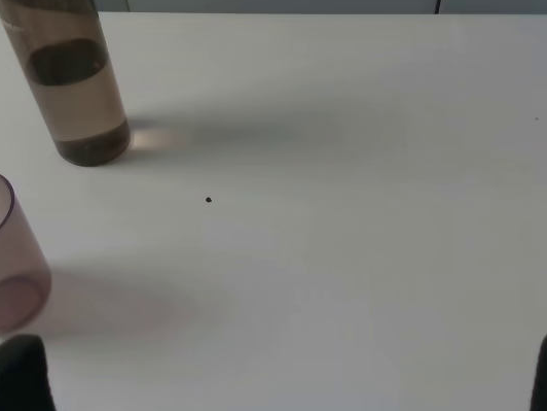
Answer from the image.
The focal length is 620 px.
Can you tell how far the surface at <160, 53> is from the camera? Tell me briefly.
Maybe 610 millimeters.
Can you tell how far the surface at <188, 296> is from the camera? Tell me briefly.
Maybe 412 millimeters.
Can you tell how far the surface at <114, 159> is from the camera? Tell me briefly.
Maybe 505 millimeters.
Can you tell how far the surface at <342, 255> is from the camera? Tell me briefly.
Maybe 436 millimeters.
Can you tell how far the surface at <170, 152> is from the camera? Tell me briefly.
Maybe 511 millimeters.
